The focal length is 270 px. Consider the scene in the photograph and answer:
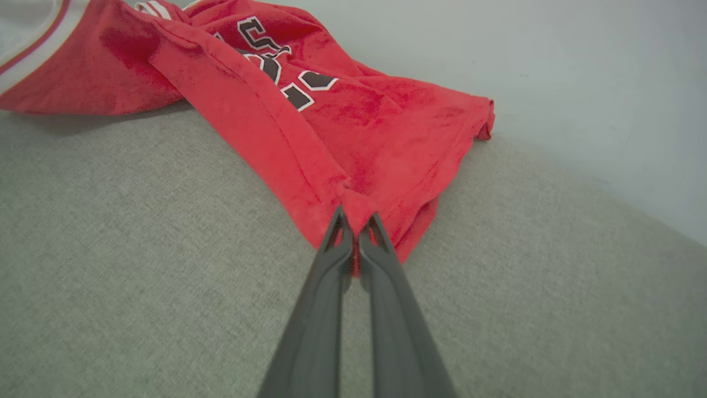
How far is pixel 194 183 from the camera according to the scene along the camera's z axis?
0.633 feet

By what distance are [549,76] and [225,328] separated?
0.459 metres

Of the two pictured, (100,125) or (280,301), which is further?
(100,125)

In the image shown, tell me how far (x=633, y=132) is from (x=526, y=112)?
0.434ft

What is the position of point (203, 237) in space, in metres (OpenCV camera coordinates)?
(-0.095, 0.027, 0.173)

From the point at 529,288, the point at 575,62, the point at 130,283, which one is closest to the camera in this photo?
the point at 130,283

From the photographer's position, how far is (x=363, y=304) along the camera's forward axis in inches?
6.26

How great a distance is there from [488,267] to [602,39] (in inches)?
12.78

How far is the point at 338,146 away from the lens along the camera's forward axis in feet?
0.716

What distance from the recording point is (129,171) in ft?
0.631

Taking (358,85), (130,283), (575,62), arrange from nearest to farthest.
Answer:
(130,283) < (358,85) < (575,62)

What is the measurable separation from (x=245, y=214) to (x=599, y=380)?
250 millimetres

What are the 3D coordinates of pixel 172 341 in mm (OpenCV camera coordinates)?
(-96, 79, 142)

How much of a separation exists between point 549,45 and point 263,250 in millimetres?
412

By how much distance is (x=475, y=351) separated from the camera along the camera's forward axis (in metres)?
0.157

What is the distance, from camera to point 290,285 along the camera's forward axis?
163 mm

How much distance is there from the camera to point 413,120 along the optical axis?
0.229 m

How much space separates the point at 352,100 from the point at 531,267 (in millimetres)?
194

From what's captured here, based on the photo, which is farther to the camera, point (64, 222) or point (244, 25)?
point (244, 25)

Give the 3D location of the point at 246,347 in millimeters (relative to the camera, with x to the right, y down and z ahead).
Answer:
(-57, 82, 144)

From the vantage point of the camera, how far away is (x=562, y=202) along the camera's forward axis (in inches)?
9.24

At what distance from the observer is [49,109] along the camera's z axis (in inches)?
7.53

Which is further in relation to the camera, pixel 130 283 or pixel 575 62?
pixel 575 62
